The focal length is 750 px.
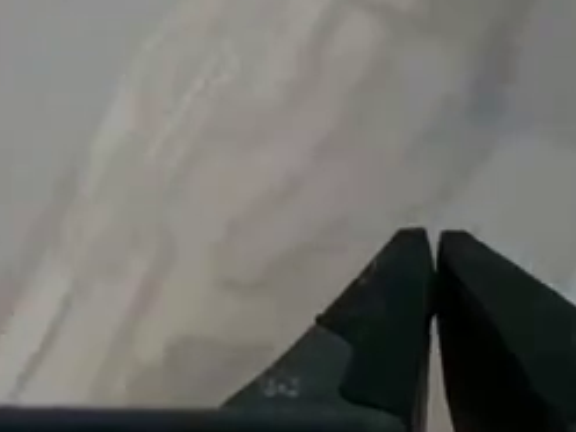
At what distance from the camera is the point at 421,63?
190 millimetres

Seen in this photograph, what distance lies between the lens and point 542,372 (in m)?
0.07

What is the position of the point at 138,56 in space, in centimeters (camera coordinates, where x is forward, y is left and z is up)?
(18.8, 3.7, 4.0)

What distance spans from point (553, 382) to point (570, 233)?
0.406 ft

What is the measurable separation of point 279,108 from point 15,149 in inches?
2.49

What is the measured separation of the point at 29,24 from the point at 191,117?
48 mm

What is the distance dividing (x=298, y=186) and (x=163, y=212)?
32 mm

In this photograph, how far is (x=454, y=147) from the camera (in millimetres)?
184

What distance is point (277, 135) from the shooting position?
7.22 inches

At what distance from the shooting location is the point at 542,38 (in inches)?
7.59

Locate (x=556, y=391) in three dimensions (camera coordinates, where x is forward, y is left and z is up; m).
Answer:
(0.064, -0.023, -0.015)

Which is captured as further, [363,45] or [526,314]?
[363,45]

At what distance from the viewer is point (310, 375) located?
6.9 centimetres

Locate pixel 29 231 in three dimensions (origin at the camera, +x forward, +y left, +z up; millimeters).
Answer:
(178, 59, -3)

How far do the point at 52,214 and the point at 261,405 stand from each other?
12.8 cm

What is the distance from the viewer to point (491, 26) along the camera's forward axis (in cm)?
19.3

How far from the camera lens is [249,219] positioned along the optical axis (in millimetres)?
179

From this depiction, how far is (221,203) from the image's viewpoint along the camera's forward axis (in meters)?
0.18

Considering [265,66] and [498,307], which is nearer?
[498,307]

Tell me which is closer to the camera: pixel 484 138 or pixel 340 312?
pixel 340 312

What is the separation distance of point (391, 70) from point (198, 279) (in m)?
0.07
